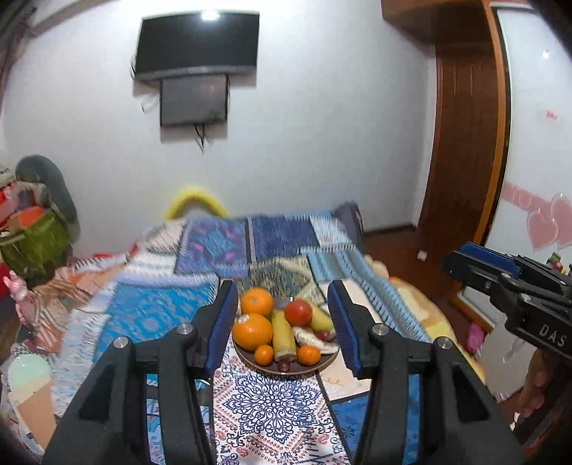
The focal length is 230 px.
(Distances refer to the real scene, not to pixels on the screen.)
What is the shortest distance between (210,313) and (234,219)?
0.699m

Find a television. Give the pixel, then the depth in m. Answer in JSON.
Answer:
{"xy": [197, 42], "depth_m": 0.858}

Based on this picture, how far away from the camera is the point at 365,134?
1.551m

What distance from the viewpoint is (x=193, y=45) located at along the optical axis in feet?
2.823

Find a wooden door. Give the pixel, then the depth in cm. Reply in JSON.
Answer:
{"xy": [464, 145], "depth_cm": 141.0}

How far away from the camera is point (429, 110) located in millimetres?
1654

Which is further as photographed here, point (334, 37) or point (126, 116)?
point (334, 37)

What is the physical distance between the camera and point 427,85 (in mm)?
1537

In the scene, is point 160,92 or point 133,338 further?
point 160,92

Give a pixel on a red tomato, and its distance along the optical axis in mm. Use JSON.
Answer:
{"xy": [298, 312], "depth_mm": 373}

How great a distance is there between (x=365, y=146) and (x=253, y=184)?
915 millimetres

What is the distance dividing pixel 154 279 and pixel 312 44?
5.223 ft

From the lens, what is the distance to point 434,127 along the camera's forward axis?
65.69 inches

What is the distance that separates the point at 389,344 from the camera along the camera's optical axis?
0.241 ft

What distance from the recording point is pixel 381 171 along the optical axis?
175.6cm

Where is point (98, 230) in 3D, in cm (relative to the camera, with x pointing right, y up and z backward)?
(-127.5, 0.6, -114.8)

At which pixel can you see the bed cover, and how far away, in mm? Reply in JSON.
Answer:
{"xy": [269, 407], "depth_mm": 258}

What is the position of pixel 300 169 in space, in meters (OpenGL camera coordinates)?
(0.101, 0.429, -1.507)

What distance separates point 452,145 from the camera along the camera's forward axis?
60.07 inches

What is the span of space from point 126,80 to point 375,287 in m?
1.579

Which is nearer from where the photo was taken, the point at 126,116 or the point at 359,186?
the point at 126,116
